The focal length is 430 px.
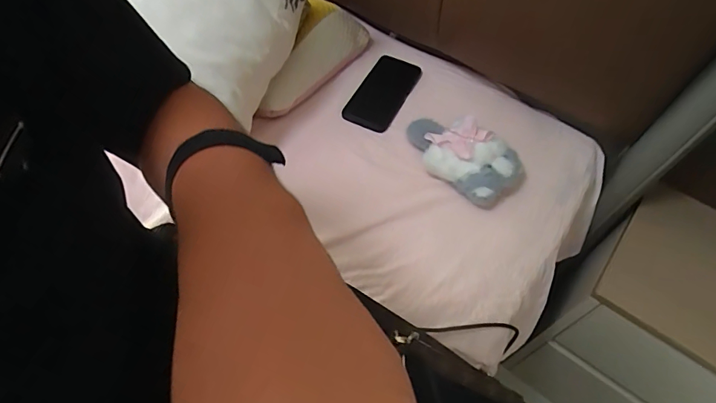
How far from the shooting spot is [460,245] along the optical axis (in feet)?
1.903

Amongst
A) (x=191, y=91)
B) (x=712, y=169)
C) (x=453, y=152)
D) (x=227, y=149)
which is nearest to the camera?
(x=227, y=149)

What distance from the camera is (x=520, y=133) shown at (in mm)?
708

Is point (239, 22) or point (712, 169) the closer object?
point (239, 22)

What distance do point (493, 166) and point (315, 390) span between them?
0.523 meters

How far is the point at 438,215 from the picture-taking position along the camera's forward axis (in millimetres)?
602

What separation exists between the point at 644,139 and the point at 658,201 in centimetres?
11.8

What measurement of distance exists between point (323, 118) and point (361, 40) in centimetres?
17.7

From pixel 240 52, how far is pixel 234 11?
0.160 ft

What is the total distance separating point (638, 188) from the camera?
68.9 centimetres

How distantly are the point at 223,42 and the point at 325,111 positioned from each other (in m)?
0.203

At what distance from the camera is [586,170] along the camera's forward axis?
0.664 metres

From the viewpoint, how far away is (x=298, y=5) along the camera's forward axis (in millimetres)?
614

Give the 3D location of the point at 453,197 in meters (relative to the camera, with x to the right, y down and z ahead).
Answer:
(0.137, -0.006, 0.621)

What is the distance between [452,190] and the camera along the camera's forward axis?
0.631 metres

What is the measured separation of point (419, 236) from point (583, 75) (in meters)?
0.356

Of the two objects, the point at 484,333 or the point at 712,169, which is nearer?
the point at 484,333

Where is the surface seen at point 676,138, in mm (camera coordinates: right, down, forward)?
(461, -91, 629)

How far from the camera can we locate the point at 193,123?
32.2cm

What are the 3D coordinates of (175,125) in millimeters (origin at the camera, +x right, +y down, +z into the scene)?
(-136, -57, 323)

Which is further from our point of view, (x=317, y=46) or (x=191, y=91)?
(x=317, y=46)

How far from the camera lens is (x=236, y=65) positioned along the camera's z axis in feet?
1.867

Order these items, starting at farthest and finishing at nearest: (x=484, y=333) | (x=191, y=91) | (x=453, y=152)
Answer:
(x=453, y=152) → (x=484, y=333) → (x=191, y=91)
